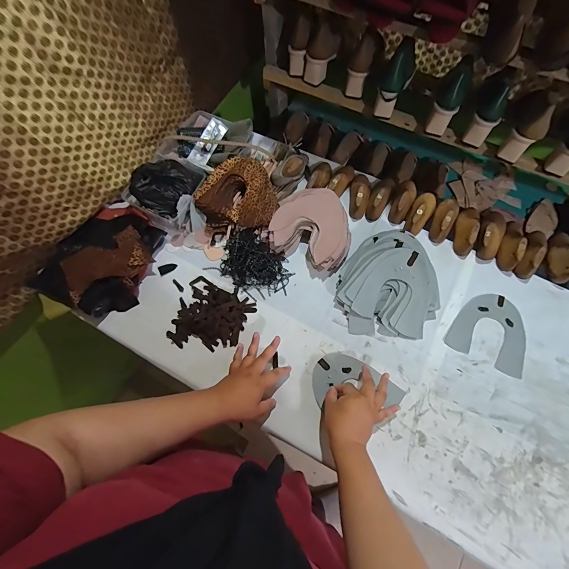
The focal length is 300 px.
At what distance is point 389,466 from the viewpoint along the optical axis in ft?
1.784

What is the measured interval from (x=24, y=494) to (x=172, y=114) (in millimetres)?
893

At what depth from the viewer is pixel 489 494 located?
52.6 cm

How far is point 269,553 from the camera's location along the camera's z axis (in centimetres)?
23.9

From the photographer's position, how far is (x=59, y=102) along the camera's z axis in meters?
0.590

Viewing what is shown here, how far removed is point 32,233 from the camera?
656 millimetres

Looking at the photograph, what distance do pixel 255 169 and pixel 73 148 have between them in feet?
1.294

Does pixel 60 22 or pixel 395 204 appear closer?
pixel 60 22

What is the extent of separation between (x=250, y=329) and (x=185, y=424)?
0.256 metres

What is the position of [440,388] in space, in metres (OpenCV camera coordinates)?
(0.313, 0.210, 0.602)

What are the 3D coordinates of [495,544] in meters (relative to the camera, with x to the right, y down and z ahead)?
(0.349, 0.431, 0.496)

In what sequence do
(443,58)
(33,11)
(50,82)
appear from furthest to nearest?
(443,58)
(50,82)
(33,11)

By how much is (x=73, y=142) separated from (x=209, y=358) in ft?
1.789

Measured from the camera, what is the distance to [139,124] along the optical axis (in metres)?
0.764

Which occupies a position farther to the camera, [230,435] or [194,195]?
[230,435]

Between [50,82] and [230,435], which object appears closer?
[50,82]

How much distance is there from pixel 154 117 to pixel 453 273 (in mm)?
857

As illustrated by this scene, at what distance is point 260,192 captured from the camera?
0.717m

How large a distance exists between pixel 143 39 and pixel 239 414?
2.727ft

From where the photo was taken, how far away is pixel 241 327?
0.658m

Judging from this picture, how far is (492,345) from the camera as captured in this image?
0.635 meters

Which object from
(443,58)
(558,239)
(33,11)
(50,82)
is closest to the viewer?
(33,11)

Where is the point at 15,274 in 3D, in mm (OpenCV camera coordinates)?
(-626, -24, 697)
